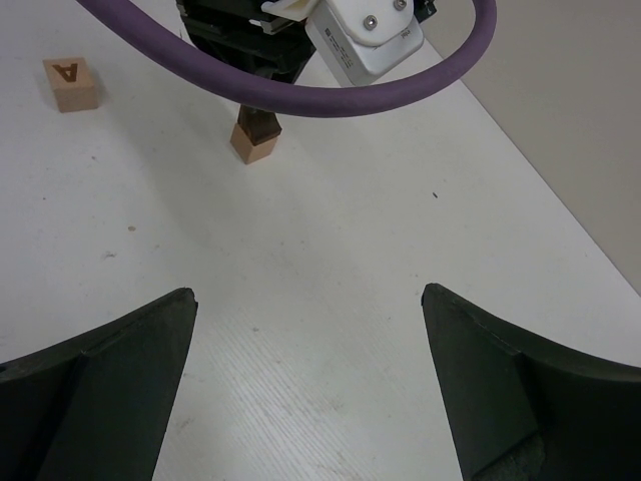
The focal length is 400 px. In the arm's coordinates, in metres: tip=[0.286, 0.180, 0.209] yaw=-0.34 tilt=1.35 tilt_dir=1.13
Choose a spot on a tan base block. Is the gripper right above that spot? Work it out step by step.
Tan base block: at (250, 152)
Going straight down, the gripper lands at: (223, 368)
Error right in the picture ≈ 0.003 m
Error up in the picture ≈ 0.188 m
Picture right, in the arm's axes = (cos(yaw), sin(yaw)) = (cos(-0.34), sin(-0.34)) = (0.943, -0.333)
Picture up, in the arm's axes = (-sin(yaw), cos(yaw)) = (0.333, 0.943)
Move = error right × picture right + error up × picture up = 0.003 × (0.943, -0.333) + 0.188 × (0.333, 0.943) = (0.065, 0.176) m
Target = tip + move = (0.286, 0.180) + (0.065, 0.176) = (0.351, 0.356) m
Distance to move = √(0.065² + 0.176²) = 0.188 m
Lined up (within 0.02 m)? 0.188 ≥ 0.02, so no
